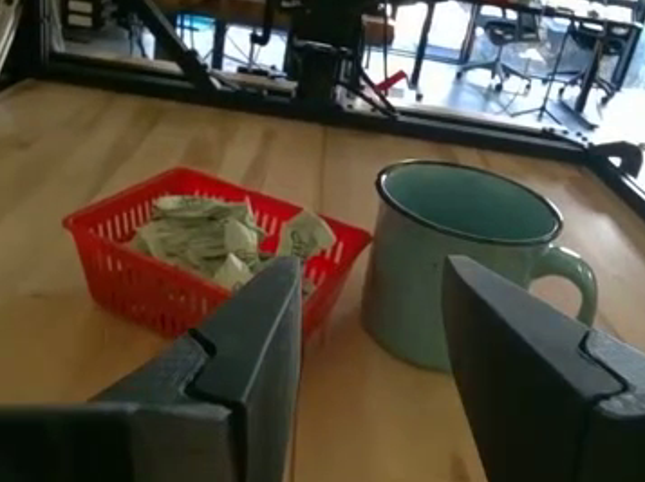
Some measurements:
The side offset from the fingertips to the cup at <459, 210> works out to 0.077 m to the right.
Measured along the approach axis, the fingertips are short of the cup at <459, 210> by 0.269 m.
